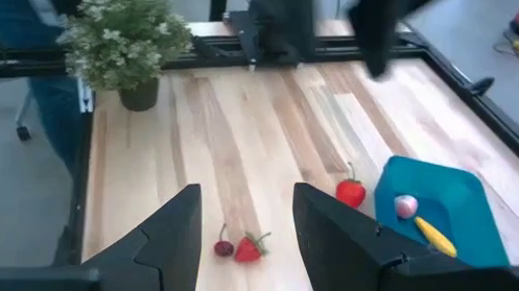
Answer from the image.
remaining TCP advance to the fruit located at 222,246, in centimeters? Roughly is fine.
25 centimeters
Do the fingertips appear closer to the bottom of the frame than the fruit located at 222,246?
no
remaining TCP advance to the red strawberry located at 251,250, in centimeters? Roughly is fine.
25 centimeters
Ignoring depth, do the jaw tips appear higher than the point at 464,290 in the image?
yes
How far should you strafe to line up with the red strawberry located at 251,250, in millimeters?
right by 32 millimeters
